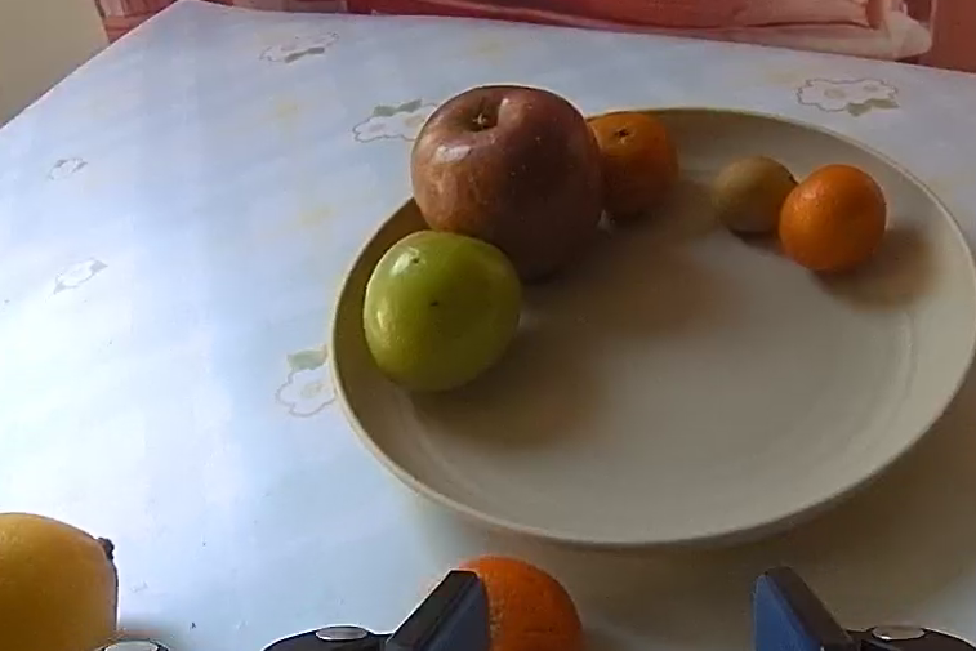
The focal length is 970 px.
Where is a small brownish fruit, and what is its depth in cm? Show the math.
Position in the image: (753, 192)
Endpoints: (733, 233), (764, 156)
Span in pixels = √((764 − 733)² + (233 − 156)²) = 83 px
Real span ≈ 2.8 cm
Distance = focal length × real span ÷ span in pixels = 970 × 2.8 ÷ 83 = 32.7 cm
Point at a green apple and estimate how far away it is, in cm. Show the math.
Position in the image: (441, 311)
Endpoints: (431, 395), (451, 233)
Span in pixels = √((451 − 431)² + (395 − 233)²) = 163 px
Real span ≈ 4.7 cm
Distance = focal length × real span ÷ span in pixels = 970 × 4.7 ÷ 163 = 28.0 cm
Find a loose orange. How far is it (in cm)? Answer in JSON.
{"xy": [525, 637], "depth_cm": 20.2}
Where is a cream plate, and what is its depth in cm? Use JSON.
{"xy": [731, 444], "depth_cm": 26.6}
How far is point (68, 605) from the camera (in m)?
0.208
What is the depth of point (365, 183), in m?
0.393
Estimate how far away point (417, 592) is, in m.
0.246
